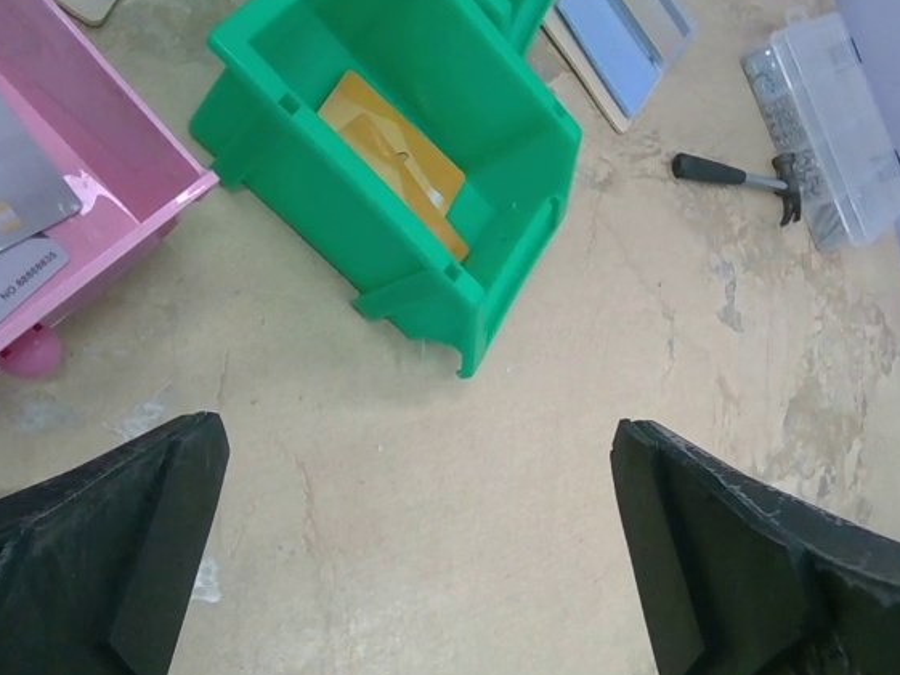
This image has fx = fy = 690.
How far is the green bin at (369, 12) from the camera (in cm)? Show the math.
Actual size ≈ 12.9 cm
Opposite edges: (308, 239), (500, 36)
Apparent size = √((500 − 308)² + (239 − 36)²) = 279 px
Distance = focal length × actual size ÷ apparent size = 690 × 12.9 ÷ 279 = 31.9 cm
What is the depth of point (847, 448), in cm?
60.0
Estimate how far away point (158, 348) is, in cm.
28.5
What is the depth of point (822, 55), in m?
0.616
